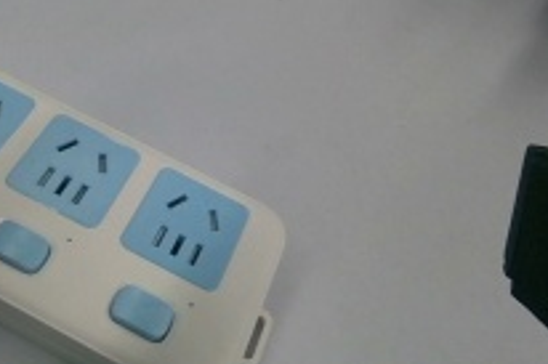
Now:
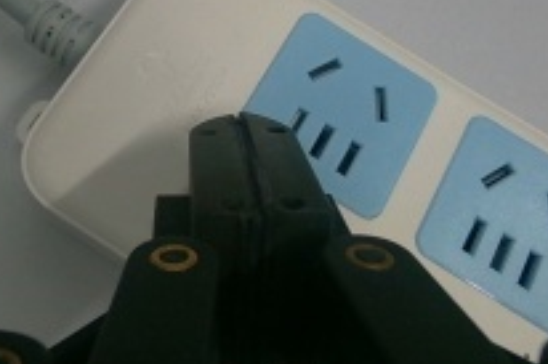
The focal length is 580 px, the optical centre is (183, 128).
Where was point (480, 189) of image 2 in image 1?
[54, 152]
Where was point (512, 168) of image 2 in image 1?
[77, 141]
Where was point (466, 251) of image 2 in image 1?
[40, 185]
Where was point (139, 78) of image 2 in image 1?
out of view
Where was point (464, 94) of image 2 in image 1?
[53, 104]
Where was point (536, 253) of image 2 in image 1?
[85, 185]
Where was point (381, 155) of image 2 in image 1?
out of view
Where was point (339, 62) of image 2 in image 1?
out of view
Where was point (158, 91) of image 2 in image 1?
out of view
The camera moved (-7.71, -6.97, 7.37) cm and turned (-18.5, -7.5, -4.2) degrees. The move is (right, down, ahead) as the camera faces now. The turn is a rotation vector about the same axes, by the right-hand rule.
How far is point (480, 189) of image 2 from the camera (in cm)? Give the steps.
Same point in image 1: (54, 152)
Lens distortion: small
With the camera's turn undone = (54, 152) rotated by (18.5, 7.5, 4.2) degrees = (134, -45)
Parallax in x = 134 - 480 = -346 px
Pixels from centre = 134 - 183 = -49 px
Depth = (focal length * move right - pixels from centre * move ahead) / parallax = (580 * (-7.71) - (-49) * 7.37) / (-346) = (-4471.8 - (-361.13)) / (-346) = -4110.67 / (-346) = 11.9 cm
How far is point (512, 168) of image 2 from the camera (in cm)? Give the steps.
Same point in image 1: (77, 141)
Lens distortion: small
With the camera's turn undone = (77, 141) rotated by (18.5, 7.5, 4.2) degrees = (158, -56)
Parallax in x = 158 - 512 = -354 px
Pixels from centre = 158 - 183 = -25 px
Depth = (focal length * move right - pixels from centre * move ahead) / parallax = (580 * (-7.71) - (-25) * 7.37) / (-354) = (-4471.8 - (-184.25)) / (-354) = -4287.55 / (-354) = 12.1 cm
